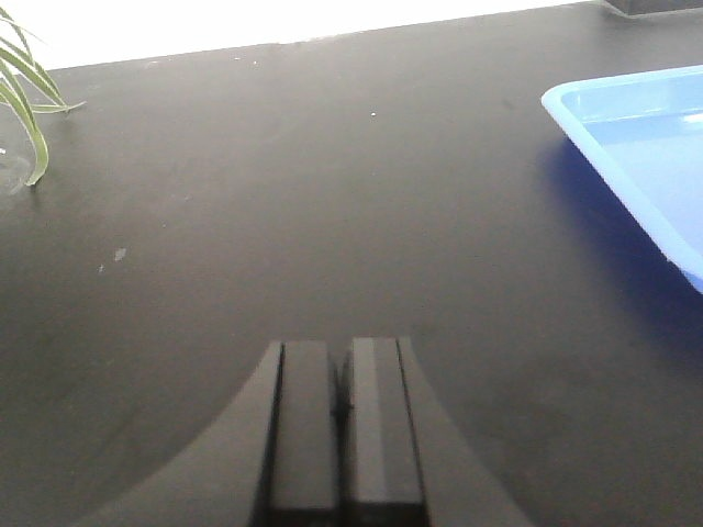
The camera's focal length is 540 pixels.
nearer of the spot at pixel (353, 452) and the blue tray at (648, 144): the spot at pixel (353, 452)
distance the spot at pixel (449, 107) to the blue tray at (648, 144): 6.9 inches
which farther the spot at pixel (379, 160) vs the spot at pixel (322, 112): the spot at pixel (322, 112)
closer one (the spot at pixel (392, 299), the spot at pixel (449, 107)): the spot at pixel (392, 299)
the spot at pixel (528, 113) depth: 18.9 inches
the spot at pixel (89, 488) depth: 9.4 inches
